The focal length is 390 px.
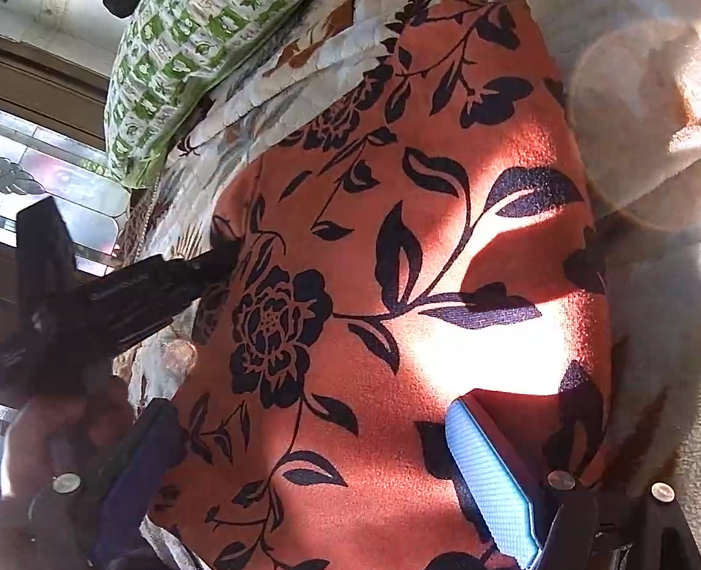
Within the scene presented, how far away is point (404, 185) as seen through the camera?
147mm

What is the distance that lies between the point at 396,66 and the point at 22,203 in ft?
3.550

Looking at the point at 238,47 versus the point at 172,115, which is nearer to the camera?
the point at 238,47

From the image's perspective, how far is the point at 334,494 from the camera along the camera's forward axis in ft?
0.416

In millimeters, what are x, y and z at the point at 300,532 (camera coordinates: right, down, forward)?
(-17, 97, 132)

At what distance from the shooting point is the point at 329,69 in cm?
32.3

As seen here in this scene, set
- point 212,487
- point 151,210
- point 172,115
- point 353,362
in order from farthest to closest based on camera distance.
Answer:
point 151,210
point 172,115
point 212,487
point 353,362

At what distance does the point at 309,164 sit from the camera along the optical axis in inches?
7.97

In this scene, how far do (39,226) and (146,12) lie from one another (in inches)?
16.52

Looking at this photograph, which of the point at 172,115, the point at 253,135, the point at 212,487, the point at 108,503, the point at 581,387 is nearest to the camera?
the point at 108,503

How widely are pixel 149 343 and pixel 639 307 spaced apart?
0.446 meters

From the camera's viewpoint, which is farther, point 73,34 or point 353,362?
point 73,34

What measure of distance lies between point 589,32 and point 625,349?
0.165m

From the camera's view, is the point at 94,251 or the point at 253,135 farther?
the point at 94,251

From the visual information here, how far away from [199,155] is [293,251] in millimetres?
419

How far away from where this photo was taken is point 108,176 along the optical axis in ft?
3.163

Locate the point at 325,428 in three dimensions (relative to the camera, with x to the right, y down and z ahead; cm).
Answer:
(-0.8, 5.3, 13.9)

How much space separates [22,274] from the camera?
172 mm

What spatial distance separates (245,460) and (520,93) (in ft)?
0.626

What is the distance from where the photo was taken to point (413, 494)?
110 mm

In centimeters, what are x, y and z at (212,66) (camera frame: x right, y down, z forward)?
(-17.5, -29.0, 43.7)

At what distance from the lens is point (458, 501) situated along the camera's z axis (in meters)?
0.101

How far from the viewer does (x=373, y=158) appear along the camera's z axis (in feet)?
0.545
